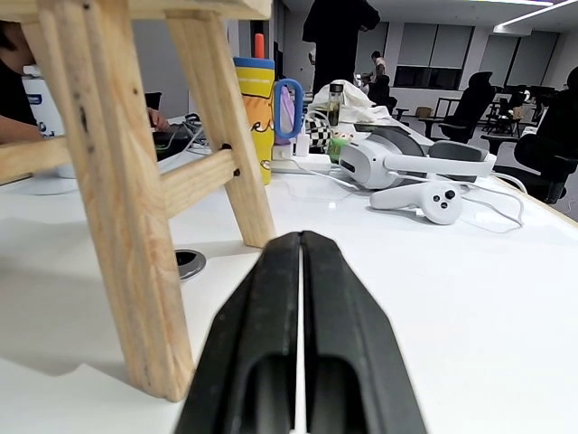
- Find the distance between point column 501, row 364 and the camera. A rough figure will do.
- It's about 20 centimeters away.
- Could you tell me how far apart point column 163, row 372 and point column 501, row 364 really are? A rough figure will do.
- Roughly 23 centimeters in a straight line.
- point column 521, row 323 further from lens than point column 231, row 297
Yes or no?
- Yes.
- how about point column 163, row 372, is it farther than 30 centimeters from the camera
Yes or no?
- No.
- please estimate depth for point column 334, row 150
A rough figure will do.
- It's about 66 centimeters away.
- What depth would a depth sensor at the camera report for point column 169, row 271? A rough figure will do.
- Point column 169, row 271 sits about 14 centimeters away.
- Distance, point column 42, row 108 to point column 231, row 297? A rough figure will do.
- Approximately 61 centimeters.
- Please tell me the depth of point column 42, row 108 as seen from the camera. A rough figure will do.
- Looks like 46 centimeters.
